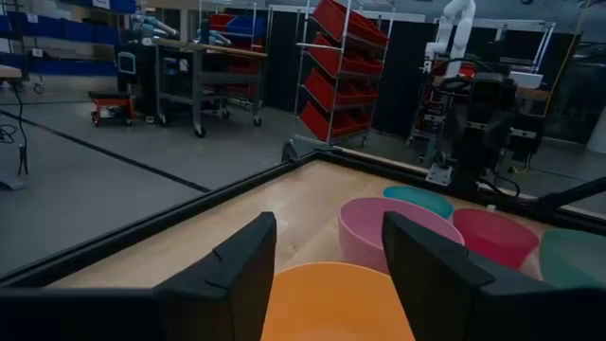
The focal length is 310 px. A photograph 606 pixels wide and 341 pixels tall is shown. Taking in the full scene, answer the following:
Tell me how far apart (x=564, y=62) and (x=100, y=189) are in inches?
200.51

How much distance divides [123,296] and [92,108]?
16.673 ft

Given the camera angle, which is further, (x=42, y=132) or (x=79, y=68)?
(x=79, y=68)

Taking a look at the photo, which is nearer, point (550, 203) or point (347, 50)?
point (550, 203)

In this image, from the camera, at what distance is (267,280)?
0.089 metres

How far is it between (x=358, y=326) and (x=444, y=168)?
64.2 cm

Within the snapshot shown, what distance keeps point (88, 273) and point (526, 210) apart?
0.787 m

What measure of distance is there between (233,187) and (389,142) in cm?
372.4

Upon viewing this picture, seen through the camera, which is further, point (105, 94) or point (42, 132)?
point (105, 94)

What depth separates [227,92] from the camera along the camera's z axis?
13.934 feet

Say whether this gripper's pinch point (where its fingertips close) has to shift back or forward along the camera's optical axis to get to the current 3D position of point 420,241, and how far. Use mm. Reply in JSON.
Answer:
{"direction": "back", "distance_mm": 28}

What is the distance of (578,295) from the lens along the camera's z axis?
4.0 cm

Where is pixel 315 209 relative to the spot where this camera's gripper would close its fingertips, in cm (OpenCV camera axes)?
(0.8, 4.6, 43.9)

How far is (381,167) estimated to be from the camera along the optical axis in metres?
0.807

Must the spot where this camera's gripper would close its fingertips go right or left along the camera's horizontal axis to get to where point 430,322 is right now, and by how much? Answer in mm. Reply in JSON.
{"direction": "right", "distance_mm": 22}

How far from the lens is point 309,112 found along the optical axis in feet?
11.397

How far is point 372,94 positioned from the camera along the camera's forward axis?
393.1cm

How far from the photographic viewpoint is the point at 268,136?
3.841 meters

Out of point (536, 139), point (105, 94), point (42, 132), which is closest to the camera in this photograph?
point (536, 139)

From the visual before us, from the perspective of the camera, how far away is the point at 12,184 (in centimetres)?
190.9

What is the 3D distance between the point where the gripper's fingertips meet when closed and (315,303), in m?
0.205

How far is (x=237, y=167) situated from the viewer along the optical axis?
2777 millimetres

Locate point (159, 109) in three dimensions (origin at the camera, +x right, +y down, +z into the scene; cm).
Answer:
(-174.2, -76.2, 364.4)

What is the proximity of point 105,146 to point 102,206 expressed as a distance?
123.0 centimetres

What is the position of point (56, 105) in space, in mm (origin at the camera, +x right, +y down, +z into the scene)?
(-3328, -903, 4050)

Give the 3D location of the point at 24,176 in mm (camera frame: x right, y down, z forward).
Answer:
(-1930, 24, 2080)

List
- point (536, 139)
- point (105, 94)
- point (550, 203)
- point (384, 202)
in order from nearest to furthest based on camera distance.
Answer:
point (384, 202), point (536, 139), point (550, 203), point (105, 94)
